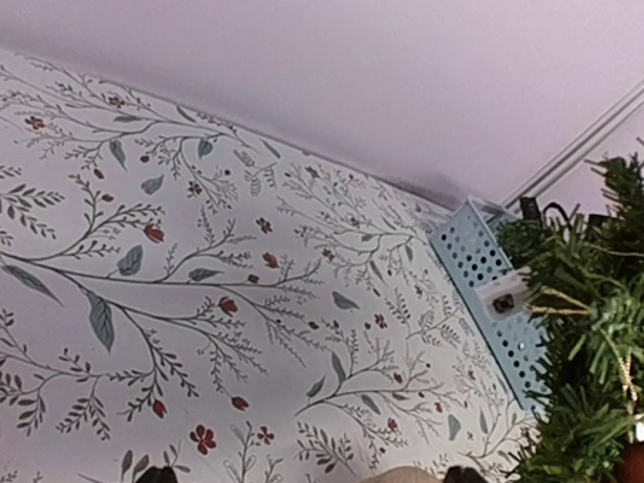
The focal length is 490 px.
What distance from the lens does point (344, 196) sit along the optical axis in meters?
0.567

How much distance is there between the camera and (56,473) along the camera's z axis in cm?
18.9

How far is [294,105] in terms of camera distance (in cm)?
55.2

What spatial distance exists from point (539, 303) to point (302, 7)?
392 millimetres

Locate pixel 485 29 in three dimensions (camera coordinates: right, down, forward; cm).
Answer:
(20.5, -26.6, 54.5)

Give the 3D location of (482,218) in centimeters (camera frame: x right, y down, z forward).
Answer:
(20.7, -3.1, 60.3)

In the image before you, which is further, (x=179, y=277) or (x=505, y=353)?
(x=505, y=353)

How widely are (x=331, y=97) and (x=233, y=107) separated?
0.120m

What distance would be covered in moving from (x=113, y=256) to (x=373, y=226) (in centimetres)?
33.6

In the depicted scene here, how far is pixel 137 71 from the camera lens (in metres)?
0.435

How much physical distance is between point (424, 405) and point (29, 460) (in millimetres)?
332

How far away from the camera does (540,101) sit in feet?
2.308

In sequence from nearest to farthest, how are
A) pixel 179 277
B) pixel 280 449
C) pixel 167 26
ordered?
pixel 280 449 < pixel 179 277 < pixel 167 26

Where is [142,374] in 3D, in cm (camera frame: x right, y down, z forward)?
(-10.3, 7.6, 25.8)

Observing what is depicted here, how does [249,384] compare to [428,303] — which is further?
[428,303]

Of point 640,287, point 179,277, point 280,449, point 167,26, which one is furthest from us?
point 167,26

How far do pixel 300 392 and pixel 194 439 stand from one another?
0.097m

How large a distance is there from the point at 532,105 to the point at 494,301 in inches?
24.80

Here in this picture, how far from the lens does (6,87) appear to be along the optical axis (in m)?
0.310

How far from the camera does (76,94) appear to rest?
361 mm

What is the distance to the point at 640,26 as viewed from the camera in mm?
618

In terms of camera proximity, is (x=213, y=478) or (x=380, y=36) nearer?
(x=213, y=478)

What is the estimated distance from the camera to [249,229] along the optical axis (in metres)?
0.410
